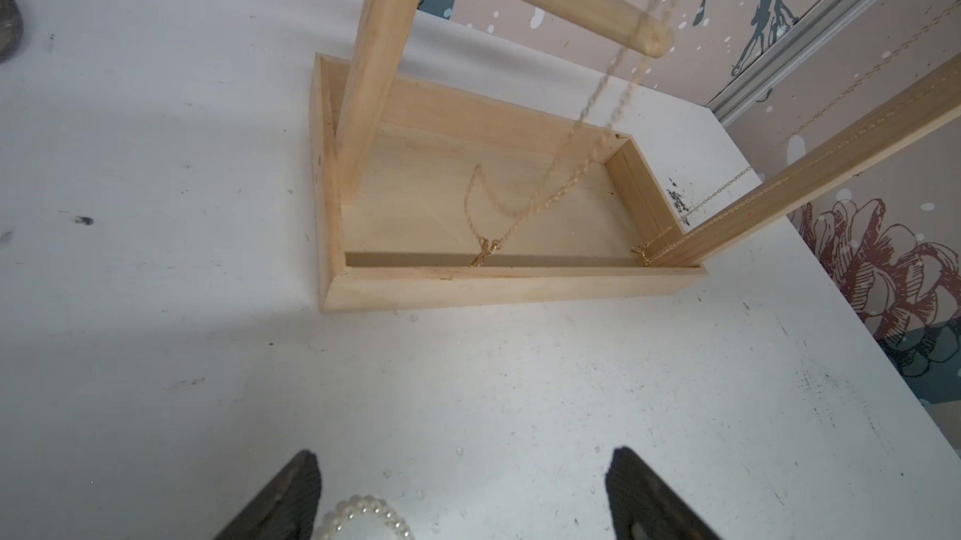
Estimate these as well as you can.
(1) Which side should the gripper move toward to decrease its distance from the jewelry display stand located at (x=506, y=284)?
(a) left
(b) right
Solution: b
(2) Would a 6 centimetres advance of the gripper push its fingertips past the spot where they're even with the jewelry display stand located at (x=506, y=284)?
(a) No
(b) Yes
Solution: a
